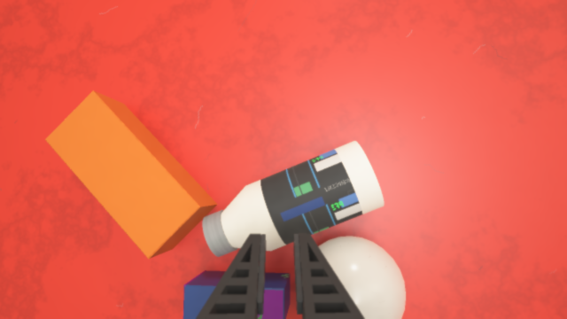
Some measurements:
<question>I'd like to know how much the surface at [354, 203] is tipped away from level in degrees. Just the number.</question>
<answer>36</answer>
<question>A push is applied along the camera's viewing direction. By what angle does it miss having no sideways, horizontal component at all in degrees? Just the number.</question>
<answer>8</answer>
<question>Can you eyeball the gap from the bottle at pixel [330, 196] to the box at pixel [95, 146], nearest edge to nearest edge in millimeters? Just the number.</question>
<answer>4</answer>
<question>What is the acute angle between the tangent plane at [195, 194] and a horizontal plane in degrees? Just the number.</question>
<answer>89</answer>
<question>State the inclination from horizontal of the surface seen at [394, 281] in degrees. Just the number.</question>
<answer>53</answer>
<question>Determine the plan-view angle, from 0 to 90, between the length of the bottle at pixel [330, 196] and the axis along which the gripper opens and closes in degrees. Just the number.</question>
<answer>22</answer>
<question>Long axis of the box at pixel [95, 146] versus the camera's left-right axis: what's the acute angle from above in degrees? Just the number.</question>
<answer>45</answer>
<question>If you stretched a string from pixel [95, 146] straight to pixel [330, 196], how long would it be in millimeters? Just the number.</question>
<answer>169</answer>
